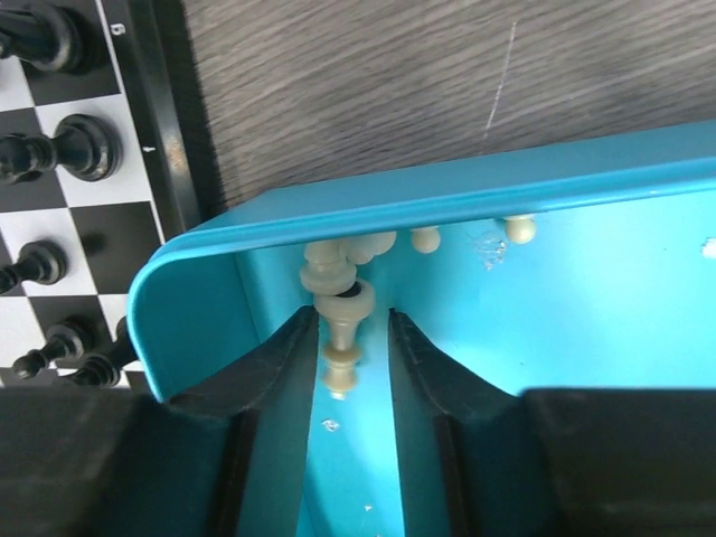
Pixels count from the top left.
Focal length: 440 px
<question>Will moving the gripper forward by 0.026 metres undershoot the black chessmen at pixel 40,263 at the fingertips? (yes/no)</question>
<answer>No.</answer>
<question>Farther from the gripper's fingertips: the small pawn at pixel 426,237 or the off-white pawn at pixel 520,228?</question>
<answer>The off-white pawn.</answer>
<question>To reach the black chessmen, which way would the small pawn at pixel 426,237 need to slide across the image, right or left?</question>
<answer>Left.</answer>
